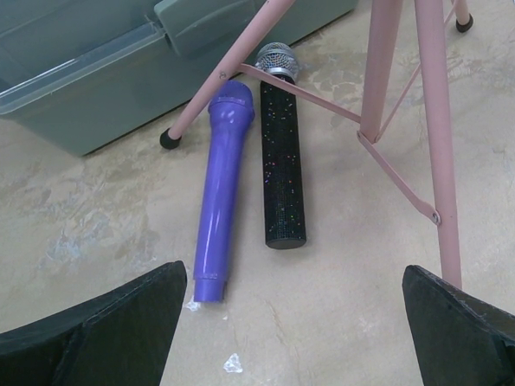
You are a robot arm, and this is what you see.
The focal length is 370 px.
Measured from the purple microphone @ (x=232, y=104), is the black silver-headed microphone @ (x=285, y=231) up or down in the camera frame?

Down

Gripper stays still; the purple microphone @ (x=232, y=104) moves. Left or right in the image to align?

Right

Seen in this image, does the gripper lie left or right of the black silver-headed microphone @ (x=285, y=231)?

Right

